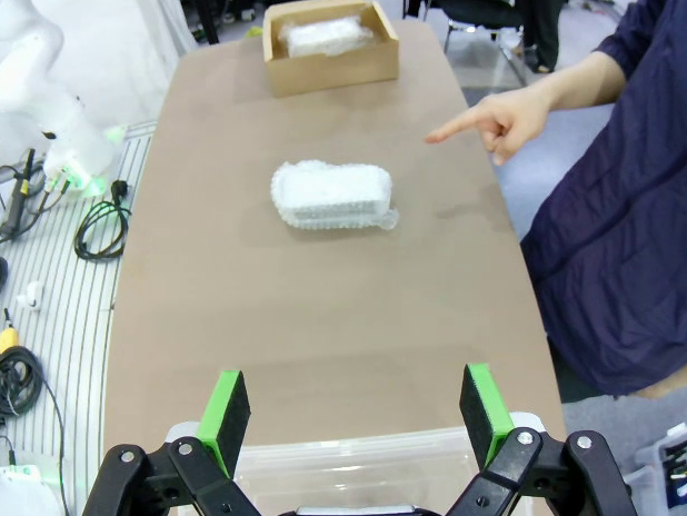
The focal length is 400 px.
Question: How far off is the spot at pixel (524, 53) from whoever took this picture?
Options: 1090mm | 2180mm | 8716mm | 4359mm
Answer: 2180mm

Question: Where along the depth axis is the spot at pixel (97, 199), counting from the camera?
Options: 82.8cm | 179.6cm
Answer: 82.8cm

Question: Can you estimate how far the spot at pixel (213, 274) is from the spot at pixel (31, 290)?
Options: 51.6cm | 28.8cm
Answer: 51.6cm

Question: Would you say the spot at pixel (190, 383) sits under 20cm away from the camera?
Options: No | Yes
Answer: No

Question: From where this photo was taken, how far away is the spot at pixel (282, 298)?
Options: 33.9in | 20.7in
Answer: 20.7in

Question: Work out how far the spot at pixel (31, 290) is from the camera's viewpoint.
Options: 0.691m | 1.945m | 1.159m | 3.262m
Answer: 0.691m

